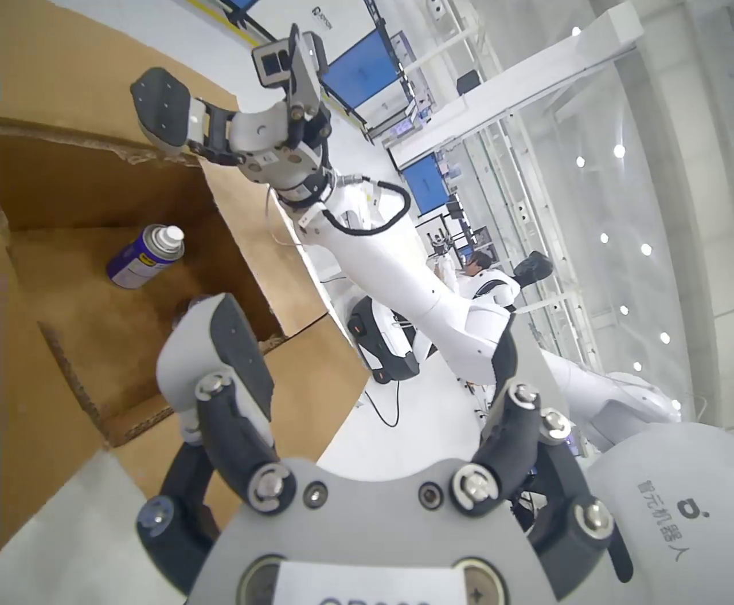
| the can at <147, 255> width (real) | 4.0 centimetres. |
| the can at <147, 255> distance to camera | 28.4 centimetres. |
